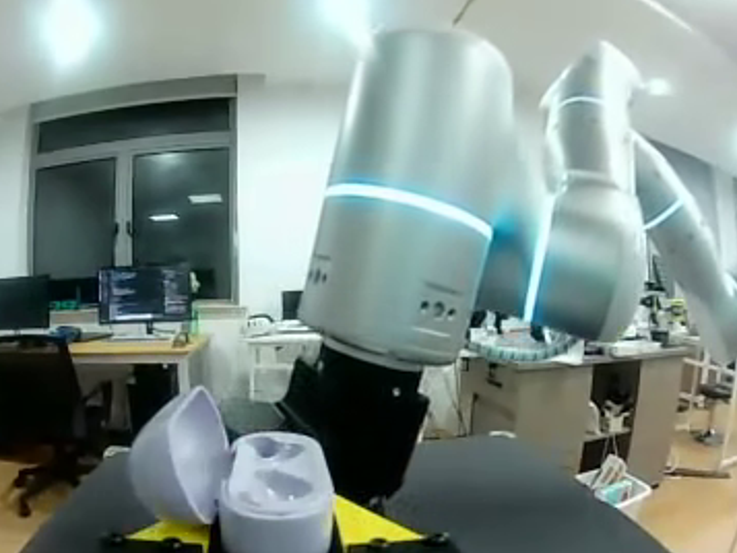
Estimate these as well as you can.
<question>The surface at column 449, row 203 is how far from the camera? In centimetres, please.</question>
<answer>About 20.7cm</answer>
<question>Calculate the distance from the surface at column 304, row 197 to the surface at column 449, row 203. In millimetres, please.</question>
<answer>About 2715mm</answer>
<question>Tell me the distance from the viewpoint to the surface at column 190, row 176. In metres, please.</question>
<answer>About 2.802m</answer>
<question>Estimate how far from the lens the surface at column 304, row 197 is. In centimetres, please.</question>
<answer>About 283.8cm</answer>
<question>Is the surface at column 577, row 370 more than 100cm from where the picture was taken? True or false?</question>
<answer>True</answer>
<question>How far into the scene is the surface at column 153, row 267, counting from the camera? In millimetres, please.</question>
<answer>About 2254mm</answer>
